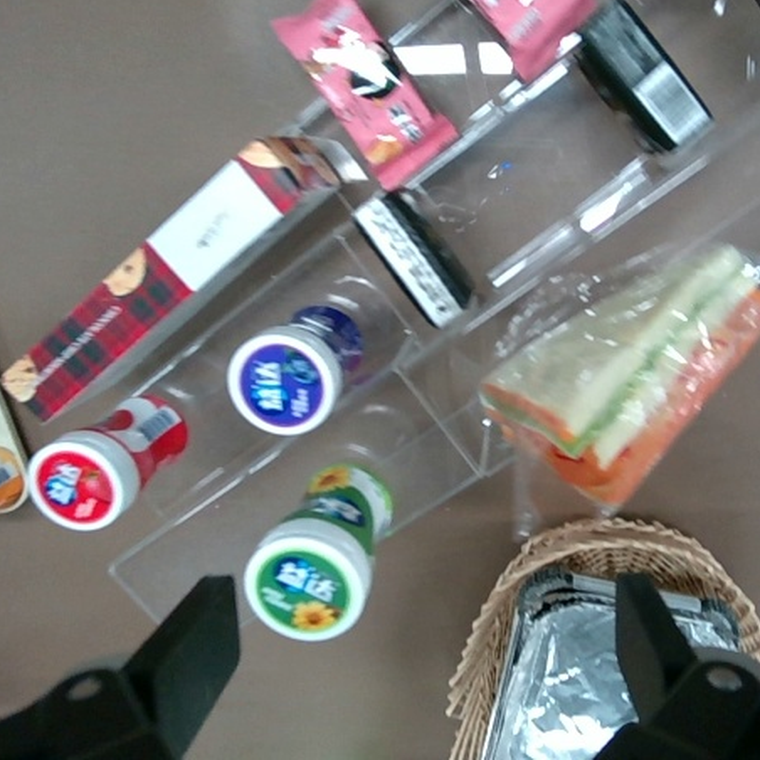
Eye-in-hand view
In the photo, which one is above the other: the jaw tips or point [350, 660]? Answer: The jaw tips.
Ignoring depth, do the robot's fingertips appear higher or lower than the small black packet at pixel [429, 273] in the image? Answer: Lower.
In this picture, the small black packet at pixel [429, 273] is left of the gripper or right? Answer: Left.
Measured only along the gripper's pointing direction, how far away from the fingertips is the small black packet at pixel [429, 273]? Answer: 7.6 in.
